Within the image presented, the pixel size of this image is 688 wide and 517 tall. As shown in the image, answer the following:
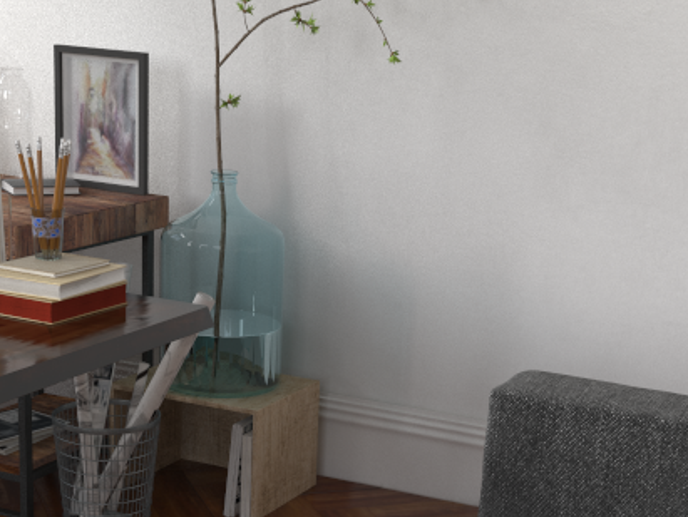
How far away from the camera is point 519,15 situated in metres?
3.72

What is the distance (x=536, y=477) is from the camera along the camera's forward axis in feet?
8.79

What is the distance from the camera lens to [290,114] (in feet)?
13.3

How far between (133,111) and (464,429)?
1213 mm

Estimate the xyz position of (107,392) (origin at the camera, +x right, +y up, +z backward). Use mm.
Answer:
(-589, -337, -3755)

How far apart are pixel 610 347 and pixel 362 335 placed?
0.70 m

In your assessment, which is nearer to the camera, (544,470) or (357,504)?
(544,470)

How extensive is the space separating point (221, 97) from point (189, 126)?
0.13 metres

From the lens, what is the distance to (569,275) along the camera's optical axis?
3.76 m

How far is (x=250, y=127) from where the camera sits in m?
4.10

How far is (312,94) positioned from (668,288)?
1078 mm

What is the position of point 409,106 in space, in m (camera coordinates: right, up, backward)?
(0.17, 0.39, -3.89)

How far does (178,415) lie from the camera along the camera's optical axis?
4185 mm

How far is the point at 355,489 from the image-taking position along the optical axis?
403 centimetres

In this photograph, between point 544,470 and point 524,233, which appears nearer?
point 544,470

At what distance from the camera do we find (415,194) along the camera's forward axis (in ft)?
12.8

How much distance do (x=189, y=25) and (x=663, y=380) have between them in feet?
5.22

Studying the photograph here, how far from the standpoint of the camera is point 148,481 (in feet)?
12.3

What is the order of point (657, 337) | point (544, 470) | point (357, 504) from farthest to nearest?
point (357, 504) > point (657, 337) > point (544, 470)

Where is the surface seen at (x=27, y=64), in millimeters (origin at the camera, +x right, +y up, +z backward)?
(-892, 542, -4390)

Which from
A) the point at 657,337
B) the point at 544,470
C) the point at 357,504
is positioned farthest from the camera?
the point at 357,504

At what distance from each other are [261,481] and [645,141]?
1278 mm

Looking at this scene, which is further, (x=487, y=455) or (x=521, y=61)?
(x=521, y=61)
